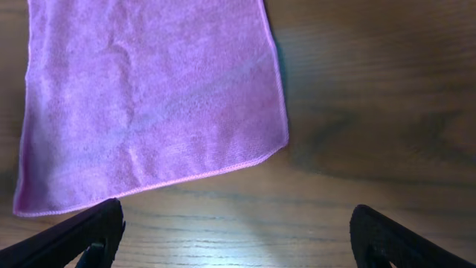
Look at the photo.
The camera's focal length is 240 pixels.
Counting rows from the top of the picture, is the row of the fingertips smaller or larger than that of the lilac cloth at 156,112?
larger
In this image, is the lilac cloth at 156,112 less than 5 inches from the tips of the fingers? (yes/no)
no
